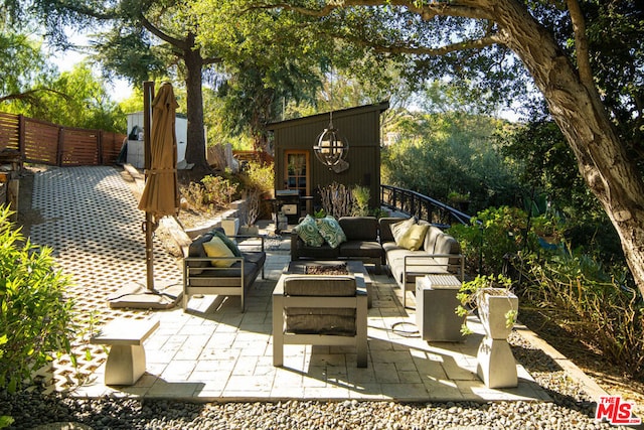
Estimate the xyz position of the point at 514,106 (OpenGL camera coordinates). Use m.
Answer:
(3.18, 1.80, -8.04)

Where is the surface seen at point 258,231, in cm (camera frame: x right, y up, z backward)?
(-141, -36, -1077)

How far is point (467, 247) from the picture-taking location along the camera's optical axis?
6.84 m

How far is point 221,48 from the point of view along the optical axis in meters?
8.46

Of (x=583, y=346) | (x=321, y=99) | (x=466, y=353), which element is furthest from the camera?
(x=321, y=99)

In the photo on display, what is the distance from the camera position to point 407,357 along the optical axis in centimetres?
400

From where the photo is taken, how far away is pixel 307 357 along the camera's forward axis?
13.2 feet

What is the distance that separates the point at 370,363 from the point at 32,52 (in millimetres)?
20969

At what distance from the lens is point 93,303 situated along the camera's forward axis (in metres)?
5.54

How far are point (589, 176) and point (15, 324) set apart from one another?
4.35m

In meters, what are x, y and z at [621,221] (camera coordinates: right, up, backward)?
(2.48, -0.05, -4.04)

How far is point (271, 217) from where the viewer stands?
14547 mm

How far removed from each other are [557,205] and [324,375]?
6117mm

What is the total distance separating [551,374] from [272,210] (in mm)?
11204

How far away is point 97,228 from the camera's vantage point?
29.8 feet

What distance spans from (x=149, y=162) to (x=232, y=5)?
9.81 feet

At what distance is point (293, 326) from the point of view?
3900 mm

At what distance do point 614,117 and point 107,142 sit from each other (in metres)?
15.4

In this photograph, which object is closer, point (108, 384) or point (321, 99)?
point (108, 384)

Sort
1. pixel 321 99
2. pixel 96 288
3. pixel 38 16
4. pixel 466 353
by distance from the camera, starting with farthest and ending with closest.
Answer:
pixel 321 99 → pixel 38 16 → pixel 96 288 → pixel 466 353

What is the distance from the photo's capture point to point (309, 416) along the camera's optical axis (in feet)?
10.0

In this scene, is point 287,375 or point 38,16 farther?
point 38,16

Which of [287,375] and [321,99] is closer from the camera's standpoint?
[287,375]
